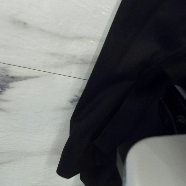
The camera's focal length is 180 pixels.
(1) Find the distance between the spot at pixel 90,41 and the t-shirt at 148,51. Give it in millimeters.
Solution: They're about 66 mm apart.
(2) what is distance of the spot at pixel 49,32 to the camera
Give it in millimeters.
Solution: 172 mm or so.
(3) Report the depth value at the t-shirt at 148,51. Give it in millimeters.
Solution: About 198 mm.
(4) Range to the spot at pixel 117,37 (millimeters)?
Solution: Depth: 184 mm.
(5) How far away from the viewer does the spot at pixel 90,41 sit (millimeters)?
Solution: Depth: 186 mm.
(6) What's the z-distance of the spot at pixel 95,171 from the camera (millimeters)?
Solution: It's about 256 mm away.
(7) Could you figure out which of the spot at pixel 170,16 and the spot at pixel 81,134 is farther away?
Solution: I'd go with the spot at pixel 81,134.
